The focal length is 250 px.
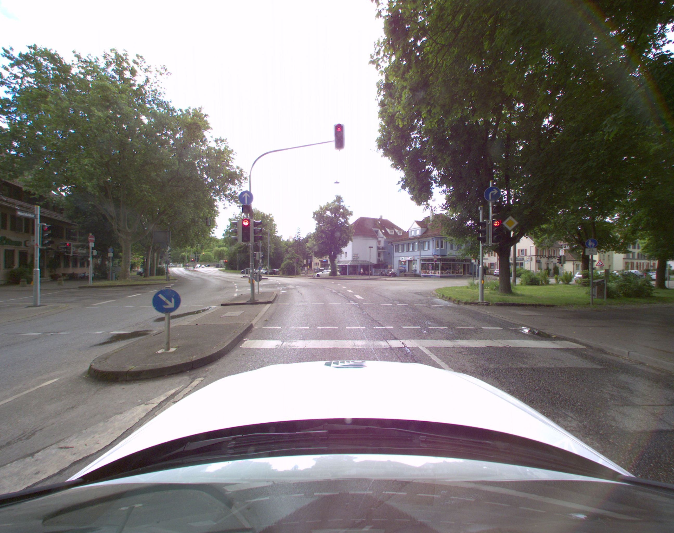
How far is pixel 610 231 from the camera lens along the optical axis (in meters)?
23.3

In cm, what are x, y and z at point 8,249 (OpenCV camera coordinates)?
(-2787, -128, 2107)

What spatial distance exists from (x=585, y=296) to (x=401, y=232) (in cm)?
5101

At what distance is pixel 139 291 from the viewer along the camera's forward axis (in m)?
17.6

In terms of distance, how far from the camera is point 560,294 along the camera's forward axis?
15.4 meters

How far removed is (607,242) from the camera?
74.1 feet

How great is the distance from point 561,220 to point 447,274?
22.4 m

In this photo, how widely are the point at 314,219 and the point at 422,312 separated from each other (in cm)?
3260

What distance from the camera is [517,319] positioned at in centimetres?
742

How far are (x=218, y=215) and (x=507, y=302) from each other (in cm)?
3691

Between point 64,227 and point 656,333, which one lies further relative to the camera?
point 64,227

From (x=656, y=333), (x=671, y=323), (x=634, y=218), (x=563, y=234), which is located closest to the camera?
(x=656, y=333)

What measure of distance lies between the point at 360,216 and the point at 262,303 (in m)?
55.8

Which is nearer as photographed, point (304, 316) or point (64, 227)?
point (304, 316)

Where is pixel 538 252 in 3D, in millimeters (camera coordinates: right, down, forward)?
(38709, -2430, 49562)

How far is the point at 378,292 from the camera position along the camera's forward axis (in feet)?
50.3

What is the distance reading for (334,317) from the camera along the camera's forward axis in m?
7.59

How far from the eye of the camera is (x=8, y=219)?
69.2 feet

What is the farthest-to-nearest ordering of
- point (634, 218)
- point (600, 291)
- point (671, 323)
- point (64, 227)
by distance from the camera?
point (64, 227), point (634, 218), point (600, 291), point (671, 323)

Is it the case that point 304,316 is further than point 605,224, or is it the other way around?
point 605,224

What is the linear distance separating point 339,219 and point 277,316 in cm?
3043

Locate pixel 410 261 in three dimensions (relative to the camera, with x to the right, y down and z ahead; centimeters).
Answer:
(1378, -65, 5034)

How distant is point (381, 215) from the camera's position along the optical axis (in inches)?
2625
